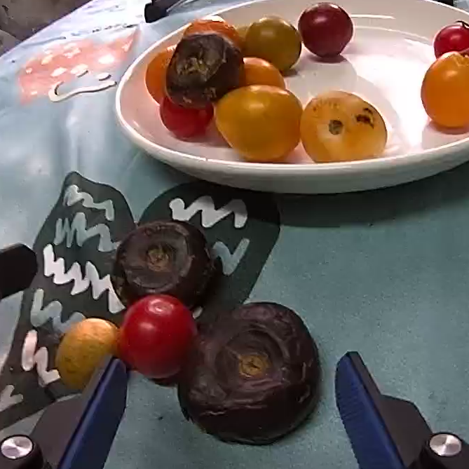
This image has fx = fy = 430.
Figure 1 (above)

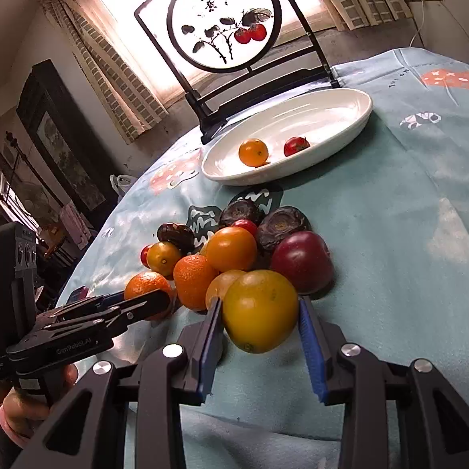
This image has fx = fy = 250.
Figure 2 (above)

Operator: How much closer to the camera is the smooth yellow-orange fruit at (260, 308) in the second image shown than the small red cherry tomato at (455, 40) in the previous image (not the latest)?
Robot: 12 centimetres.
